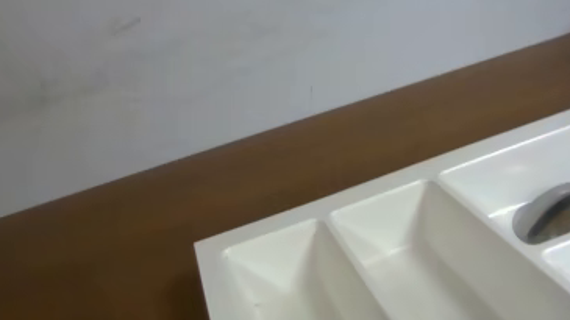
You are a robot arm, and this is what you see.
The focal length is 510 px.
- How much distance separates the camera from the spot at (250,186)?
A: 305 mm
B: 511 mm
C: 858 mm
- B: 511 mm
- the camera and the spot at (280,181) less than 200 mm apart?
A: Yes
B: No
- B: No
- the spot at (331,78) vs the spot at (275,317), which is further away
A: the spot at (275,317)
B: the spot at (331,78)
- B: the spot at (331,78)
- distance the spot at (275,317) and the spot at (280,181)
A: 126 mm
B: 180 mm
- B: 180 mm
